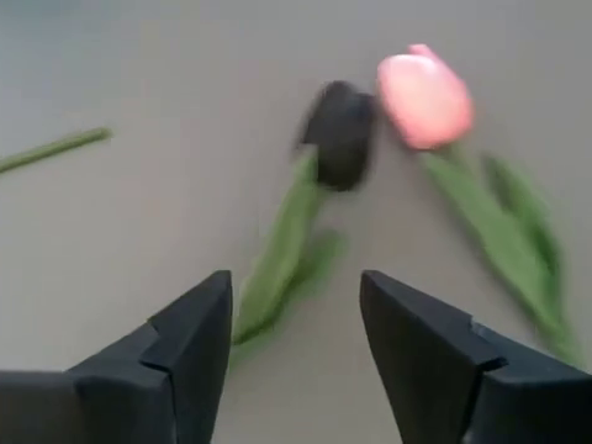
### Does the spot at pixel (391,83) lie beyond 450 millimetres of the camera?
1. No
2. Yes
1.

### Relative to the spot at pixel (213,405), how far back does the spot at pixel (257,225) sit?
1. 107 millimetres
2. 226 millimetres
1.

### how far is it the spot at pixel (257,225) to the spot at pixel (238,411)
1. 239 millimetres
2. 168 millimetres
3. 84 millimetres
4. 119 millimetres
3.

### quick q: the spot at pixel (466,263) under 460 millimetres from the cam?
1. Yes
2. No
1.

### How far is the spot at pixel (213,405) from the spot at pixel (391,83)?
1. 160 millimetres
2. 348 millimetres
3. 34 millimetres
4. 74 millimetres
1.

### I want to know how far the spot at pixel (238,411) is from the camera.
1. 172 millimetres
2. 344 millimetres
1.

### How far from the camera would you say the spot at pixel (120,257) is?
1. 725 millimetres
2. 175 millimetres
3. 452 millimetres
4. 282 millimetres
2.

